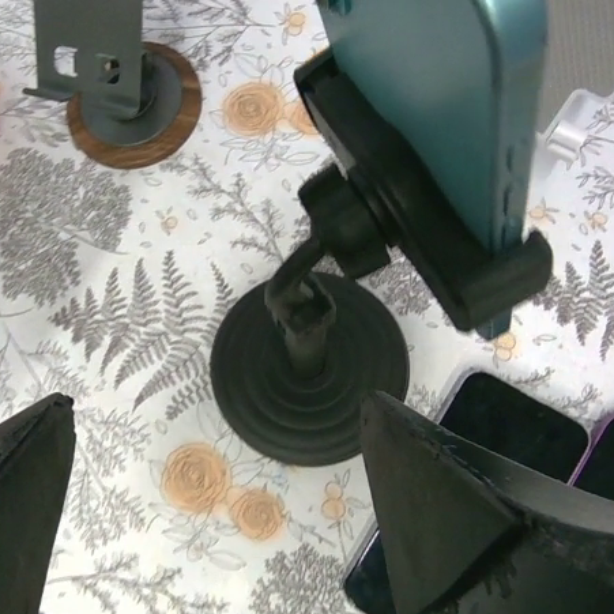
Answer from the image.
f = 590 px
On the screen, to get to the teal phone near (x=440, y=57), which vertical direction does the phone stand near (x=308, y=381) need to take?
up
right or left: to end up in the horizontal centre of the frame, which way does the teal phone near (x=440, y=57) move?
left
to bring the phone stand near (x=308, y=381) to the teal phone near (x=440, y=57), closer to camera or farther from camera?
closer
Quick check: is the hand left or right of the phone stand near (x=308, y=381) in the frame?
left
